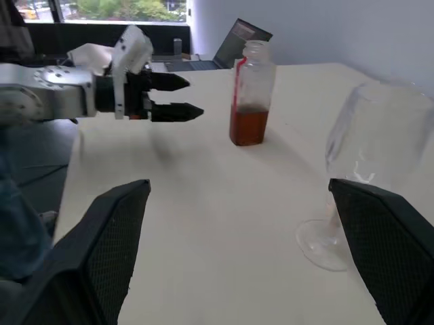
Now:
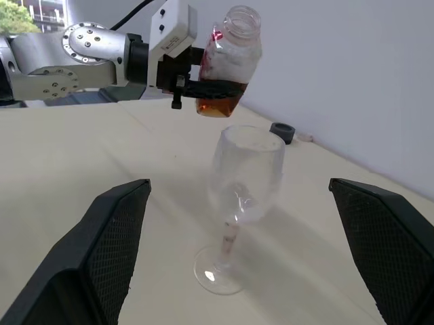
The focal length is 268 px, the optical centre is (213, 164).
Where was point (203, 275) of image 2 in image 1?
[306, 244]
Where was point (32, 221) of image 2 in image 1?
[155, 168]
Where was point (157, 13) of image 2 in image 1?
moved
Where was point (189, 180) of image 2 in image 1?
[298, 149]
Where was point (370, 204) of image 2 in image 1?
on the gripper
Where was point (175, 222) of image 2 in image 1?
[281, 188]
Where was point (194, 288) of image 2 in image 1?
[295, 255]
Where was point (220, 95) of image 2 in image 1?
moved
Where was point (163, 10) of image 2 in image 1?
moved
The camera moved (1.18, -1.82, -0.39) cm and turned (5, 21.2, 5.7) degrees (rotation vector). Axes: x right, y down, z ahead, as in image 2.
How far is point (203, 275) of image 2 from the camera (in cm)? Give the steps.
Match in image 1: (306, 244)
Lens distortion: small
Corrected for the turn = (306, 244) rotated by (-5, -21.2, -5.7) degrees = (213, 260)
Parallax in y = 260 - 275 = -15 px
Pixels from centre = 260 - 164 = 96 px
Depth = (focal length * move down - pixels from centre * move ahead) / parallax = (268 * (-1.82) - 96 * (-0.39)) / (-15) = (-487.76 - (-37.44)) / (-15) = -450.32 / (-15) = 30.0 cm
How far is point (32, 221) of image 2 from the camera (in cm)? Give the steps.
Match in image 1: (155, 168)
Lens distortion: small
Corrected for the turn = (155, 168) rotated by (-5, -21.2, -5.7) degrees = (38, 207)
Parallax in y = 207 - 221 = -14 px
Pixels from centre = 207 - 164 = 43 px
Depth = (focal length * move down - pixels from centre * move ahead) / parallax = (268 * (-1.82) - 43 * (-0.39)) / (-14) = (-487.76 - (-16.77)) / (-14) = -470.99 / (-14) = 33.6 cm
